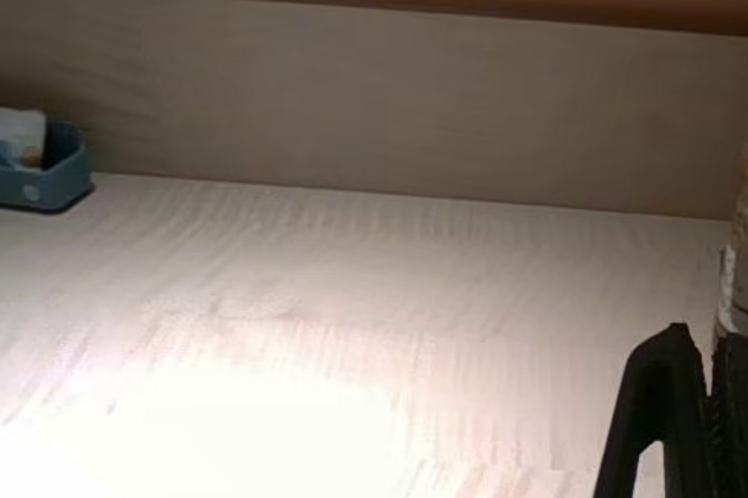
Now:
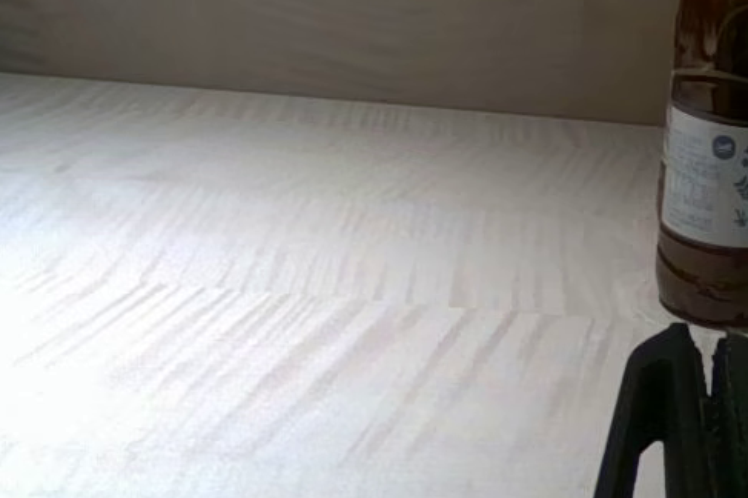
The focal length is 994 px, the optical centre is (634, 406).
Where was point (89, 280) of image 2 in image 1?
[268, 449]
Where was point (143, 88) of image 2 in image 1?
[257, 191]
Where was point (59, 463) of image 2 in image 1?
out of view
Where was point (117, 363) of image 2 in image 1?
out of view
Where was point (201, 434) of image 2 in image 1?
out of view
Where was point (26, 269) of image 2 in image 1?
[217, 438]
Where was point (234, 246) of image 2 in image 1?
[372, 402]
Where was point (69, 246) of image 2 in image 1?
[244, 409]
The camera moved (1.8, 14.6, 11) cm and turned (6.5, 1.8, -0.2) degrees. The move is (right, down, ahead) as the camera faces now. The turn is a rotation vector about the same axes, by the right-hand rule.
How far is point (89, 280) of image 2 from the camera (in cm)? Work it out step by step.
In image 1: (268, 449)
Lens distortion: small
Without the rotation = (268, 449) rotated by (-6.5, -1.8, 0.2) degrees = (227, 563)
Parallax in y = 563 - 280 = 283 px
Pixels from centre = 563 - 406 = 157 px
Depth = (focal length × move down - pixels from centre × move ahead) / parallax = (994 × 14.6 - 157 × 11) / 283 = (14512.4 - 1727) / 283 = 12785.4 / 283 = 45.2 cm
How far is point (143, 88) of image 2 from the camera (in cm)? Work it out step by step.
In image 1: (257, 191)
Lens distortion: small
Without the rotation = (257, 191) rotated by (-6.5, -1.8, 0.2) degrees = (229, 303)
Parallax in y = 303 - 88 = 215 px
Pixels from centre = 303 - 406 = -103 px
Depth = (focal length × move down - pixels from centre × move ahead) / parallax = (994 × 14.6 - (-103) × 11) / 215 = (14512.4 - (-1133)) / 215 = 15645.4 / 215 = 72.8 cm
